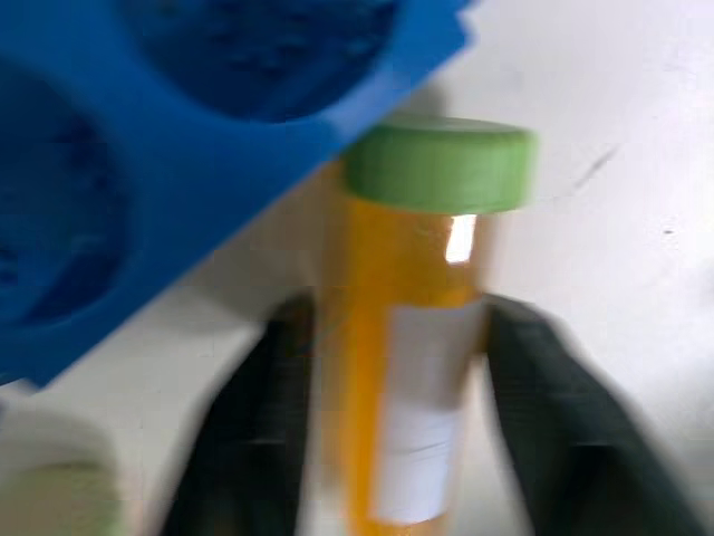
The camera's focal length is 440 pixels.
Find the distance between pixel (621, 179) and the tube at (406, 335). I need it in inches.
2.7in
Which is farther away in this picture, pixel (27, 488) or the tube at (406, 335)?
Pixel (27, 488)
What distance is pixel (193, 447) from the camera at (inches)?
2.5in
